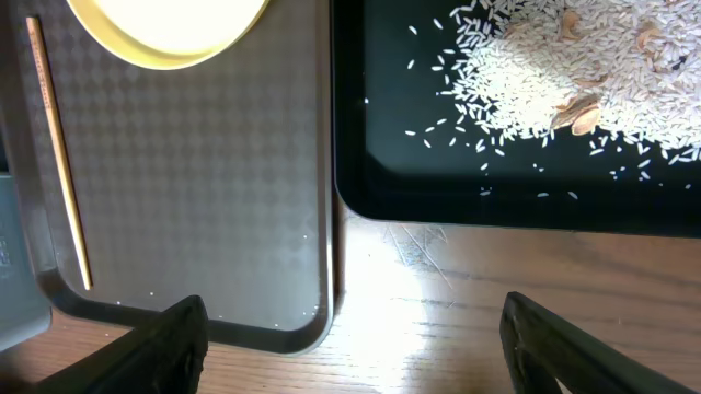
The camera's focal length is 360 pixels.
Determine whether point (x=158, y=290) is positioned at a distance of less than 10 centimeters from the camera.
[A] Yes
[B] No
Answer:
[B] No
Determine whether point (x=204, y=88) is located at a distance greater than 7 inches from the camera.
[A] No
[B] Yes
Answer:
[B] Yes
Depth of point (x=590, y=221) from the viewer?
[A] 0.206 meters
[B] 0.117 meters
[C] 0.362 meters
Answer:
[A] 0.206 meters
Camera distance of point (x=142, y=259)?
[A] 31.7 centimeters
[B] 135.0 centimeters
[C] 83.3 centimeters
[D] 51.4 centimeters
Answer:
[A] 31.7 centimeters
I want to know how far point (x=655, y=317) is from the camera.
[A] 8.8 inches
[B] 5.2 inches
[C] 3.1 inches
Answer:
[A] 8.8 inches
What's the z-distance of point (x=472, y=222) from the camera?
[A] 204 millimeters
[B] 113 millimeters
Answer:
[A] 204 millimeters
